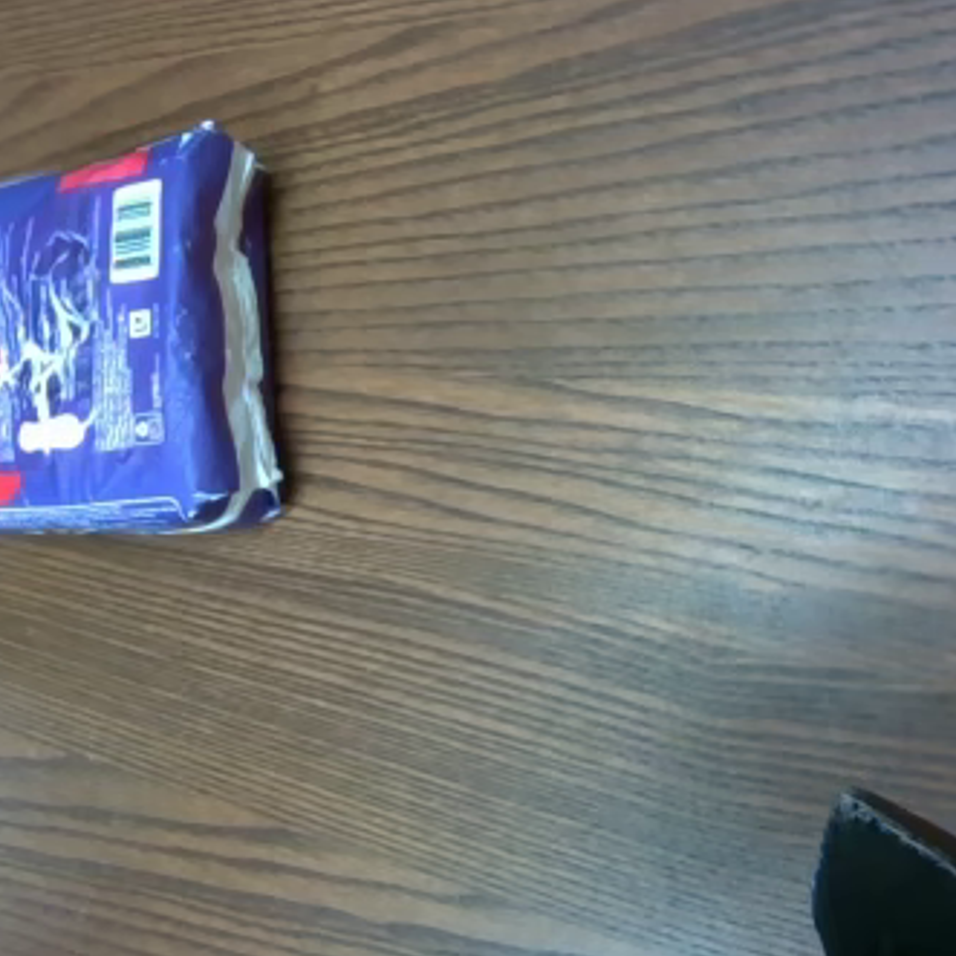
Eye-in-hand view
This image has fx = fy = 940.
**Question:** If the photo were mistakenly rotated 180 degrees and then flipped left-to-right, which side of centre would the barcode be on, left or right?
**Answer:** Left.

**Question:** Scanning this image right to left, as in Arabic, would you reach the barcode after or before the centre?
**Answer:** After.

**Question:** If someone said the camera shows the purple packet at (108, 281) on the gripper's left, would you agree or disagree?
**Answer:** Agree.

